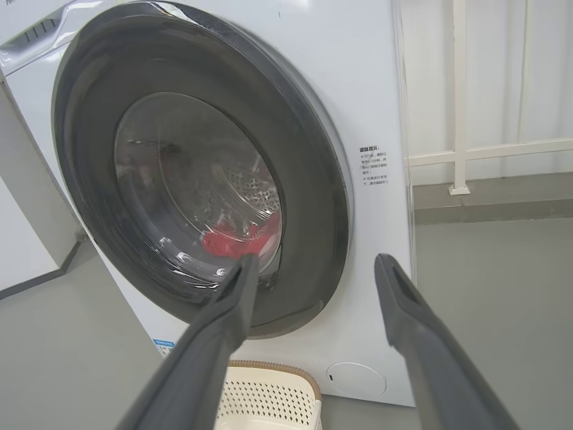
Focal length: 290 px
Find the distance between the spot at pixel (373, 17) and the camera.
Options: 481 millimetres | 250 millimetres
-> 250 millimetres
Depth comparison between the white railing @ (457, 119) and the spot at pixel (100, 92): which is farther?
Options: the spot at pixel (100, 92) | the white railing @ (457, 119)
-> the white railing @ (457, 119)
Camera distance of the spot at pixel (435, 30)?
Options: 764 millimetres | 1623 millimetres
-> 764 millimetres
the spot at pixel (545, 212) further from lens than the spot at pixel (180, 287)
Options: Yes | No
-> Yes
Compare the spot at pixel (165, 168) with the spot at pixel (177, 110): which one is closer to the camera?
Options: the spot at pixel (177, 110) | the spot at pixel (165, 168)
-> the spot at pixel (177, 110)
